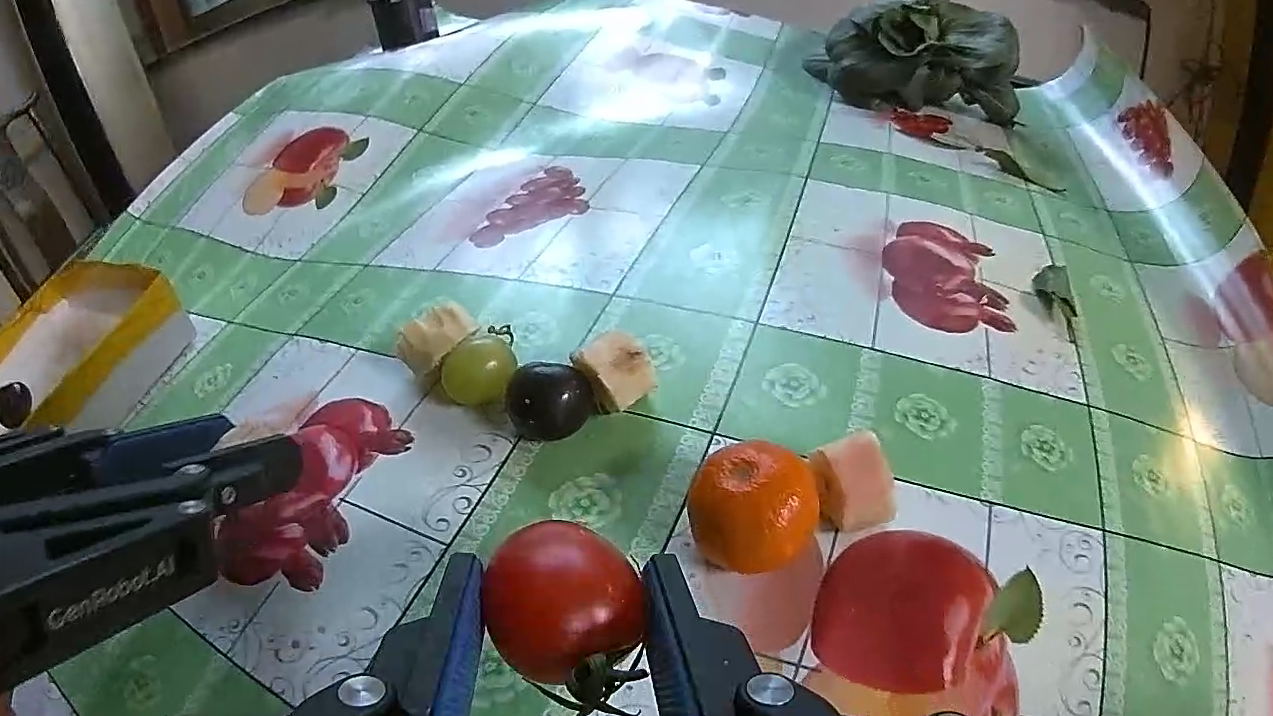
[request] Assuming they are the same real size, which would fill more of this camera's frame, the red tomato at pixel (559, 593) or the green grape at pixel (476, 372)?
[reply] The red tomato
[request] If the red tomato at pixel (559, 593) and the green grape at pixel (476, 372) swapped places, would the red tomato at pixel (559, 593) look smaller to the camera afterward?
[reply] Yes
